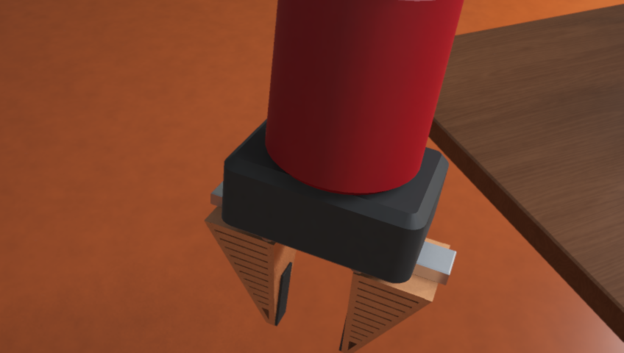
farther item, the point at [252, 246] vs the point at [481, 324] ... The point at [481, 324]
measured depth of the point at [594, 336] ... 1.3 meters
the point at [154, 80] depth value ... 2.1 meters
